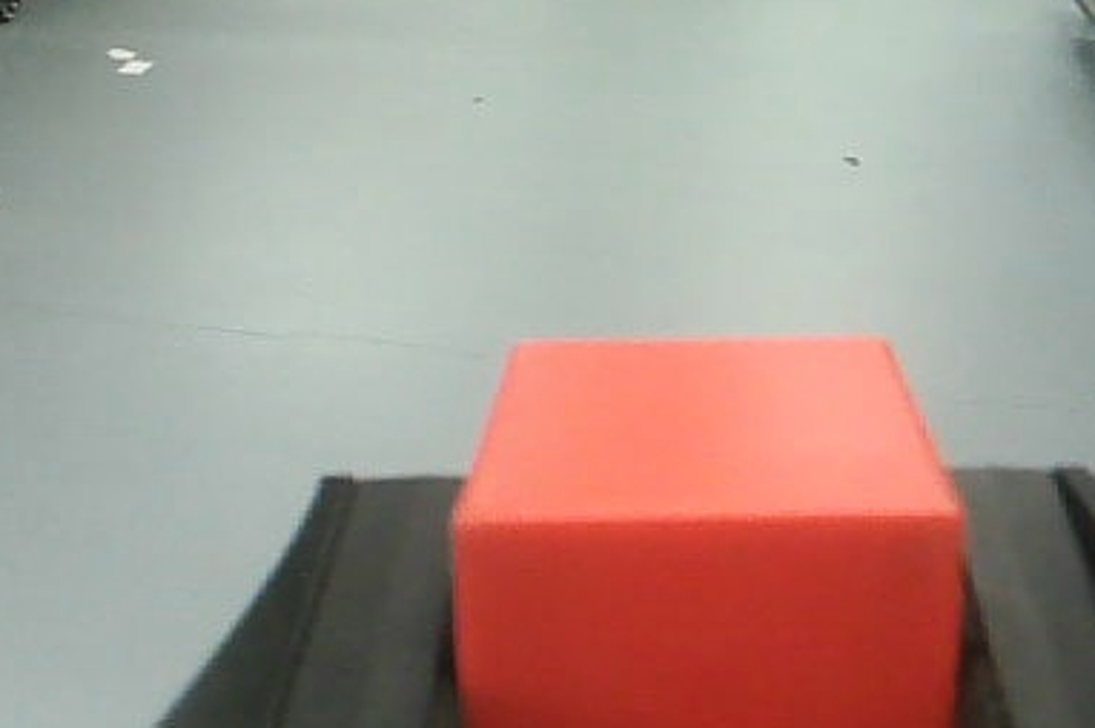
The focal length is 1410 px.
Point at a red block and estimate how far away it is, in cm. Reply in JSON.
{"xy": [712, 531], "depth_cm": 8.7}
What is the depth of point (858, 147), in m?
2.57
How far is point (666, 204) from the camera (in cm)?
232.1
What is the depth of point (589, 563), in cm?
8.8
